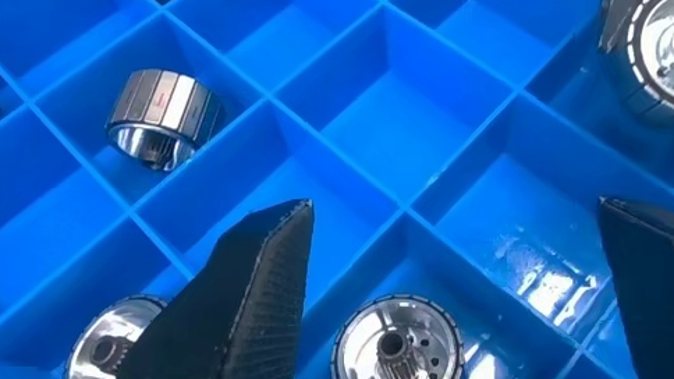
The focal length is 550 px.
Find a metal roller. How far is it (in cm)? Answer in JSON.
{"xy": [166, 116], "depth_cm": 17.1}
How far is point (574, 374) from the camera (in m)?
0.142
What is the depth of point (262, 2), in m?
0.217
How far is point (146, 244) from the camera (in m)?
0.162
